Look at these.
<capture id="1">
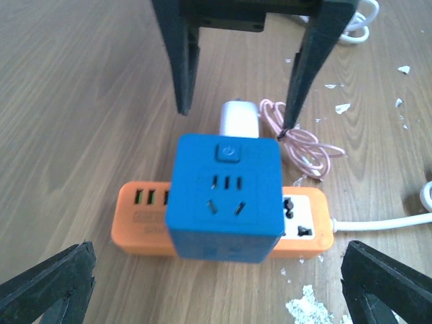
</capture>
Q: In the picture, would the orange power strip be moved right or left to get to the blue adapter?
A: Right.
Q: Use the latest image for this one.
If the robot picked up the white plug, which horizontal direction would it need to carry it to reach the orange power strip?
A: Left.
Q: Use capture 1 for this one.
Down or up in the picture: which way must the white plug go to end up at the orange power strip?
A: Down.
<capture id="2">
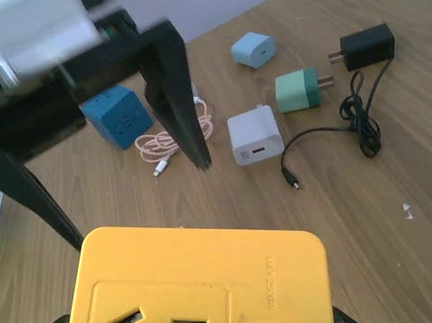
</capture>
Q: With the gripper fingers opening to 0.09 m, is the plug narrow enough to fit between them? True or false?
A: True.
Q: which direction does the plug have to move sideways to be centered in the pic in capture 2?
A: Left.
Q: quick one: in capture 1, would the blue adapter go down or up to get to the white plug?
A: Up.
